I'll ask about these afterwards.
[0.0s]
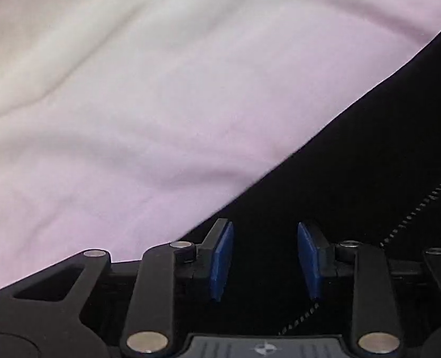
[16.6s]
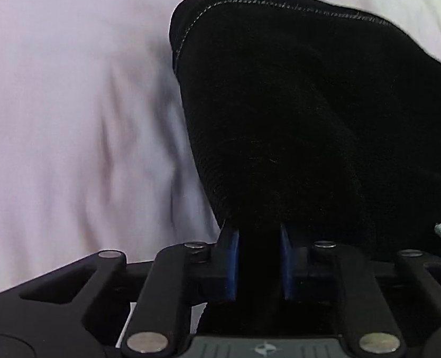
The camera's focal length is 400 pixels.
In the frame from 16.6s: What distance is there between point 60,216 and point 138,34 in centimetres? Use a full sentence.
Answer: The Euclidean distance from point 60,216 to point 138,34 measures 12.2 cm.
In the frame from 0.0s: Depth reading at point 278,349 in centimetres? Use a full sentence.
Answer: The camera's distance to point 278,349 comes out to 6.4 cm.
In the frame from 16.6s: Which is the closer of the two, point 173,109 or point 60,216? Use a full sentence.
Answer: For point 173,109 versus point 60,216, closer to the camera is point 60,216.
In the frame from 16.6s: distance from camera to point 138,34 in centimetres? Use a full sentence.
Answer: Point 138,34 sits 23.4 cm from the camera.
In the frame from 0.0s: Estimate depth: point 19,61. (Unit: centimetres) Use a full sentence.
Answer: Looking through the camera, point 19,61 is about 21.8 cm away.
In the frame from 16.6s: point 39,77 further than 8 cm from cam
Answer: yep
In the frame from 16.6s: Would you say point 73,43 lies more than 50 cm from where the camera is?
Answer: nope
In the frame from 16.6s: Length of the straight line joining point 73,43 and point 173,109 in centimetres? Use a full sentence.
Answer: The vector from point 73,43 to point 173,109 has a length of 7.4 cm.
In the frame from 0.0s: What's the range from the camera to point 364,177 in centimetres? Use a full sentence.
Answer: Point 364,177 has a depth from the camera of 15.1 cm.
